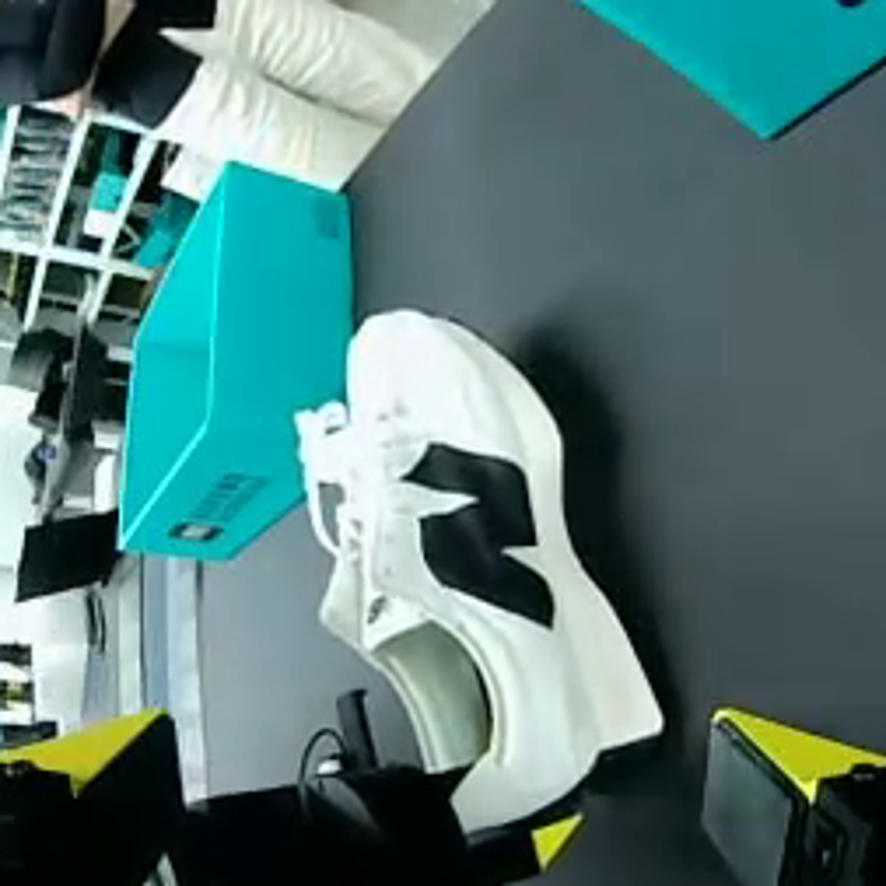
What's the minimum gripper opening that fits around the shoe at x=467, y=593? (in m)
0.126 m.
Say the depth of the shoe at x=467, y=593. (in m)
0.319 m.
